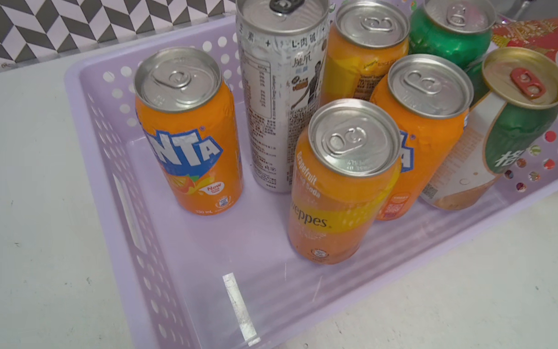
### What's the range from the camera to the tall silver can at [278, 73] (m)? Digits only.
0.201

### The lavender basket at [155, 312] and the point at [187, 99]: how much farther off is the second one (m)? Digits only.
0.029

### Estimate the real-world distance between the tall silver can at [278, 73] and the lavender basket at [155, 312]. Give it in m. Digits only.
0.154

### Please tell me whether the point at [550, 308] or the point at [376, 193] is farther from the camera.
point at [550, 308]

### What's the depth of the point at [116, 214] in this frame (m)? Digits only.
0.191

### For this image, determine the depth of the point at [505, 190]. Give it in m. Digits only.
0.306

